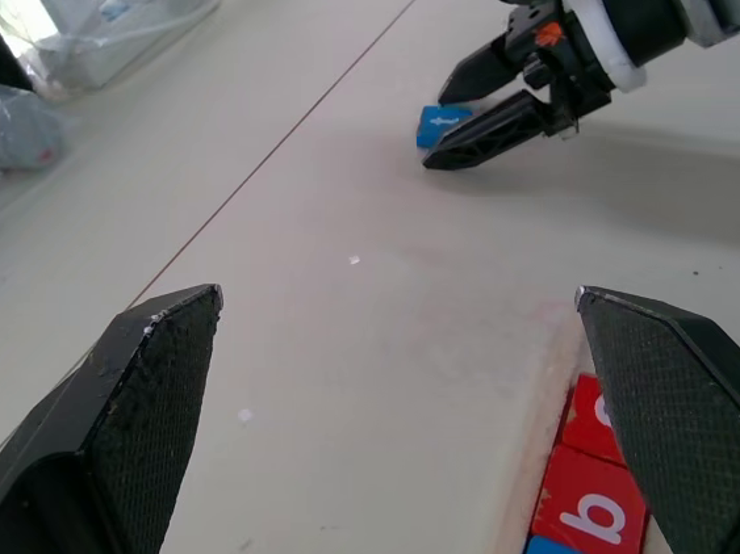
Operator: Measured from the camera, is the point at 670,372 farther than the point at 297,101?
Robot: No.
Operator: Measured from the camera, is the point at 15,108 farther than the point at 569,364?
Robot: Yes.
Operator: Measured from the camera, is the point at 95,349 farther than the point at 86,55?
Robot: No.
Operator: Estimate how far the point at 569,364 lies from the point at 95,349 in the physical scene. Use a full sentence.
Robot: The distance separating the point at 95,349 and the point at 569,364 is roughly 18.3 cm.
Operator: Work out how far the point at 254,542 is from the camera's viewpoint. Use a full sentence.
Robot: The scene depth at the point at 254,542 is 18.5 cm.
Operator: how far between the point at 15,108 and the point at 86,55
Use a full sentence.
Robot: distance from the point at 15,108 to the point at 86,55 is roughly 9.3 cm
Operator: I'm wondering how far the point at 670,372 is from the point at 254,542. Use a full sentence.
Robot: The actual distance between the point at 254,542 and the point at 670,372 is close to 16.1 cm.
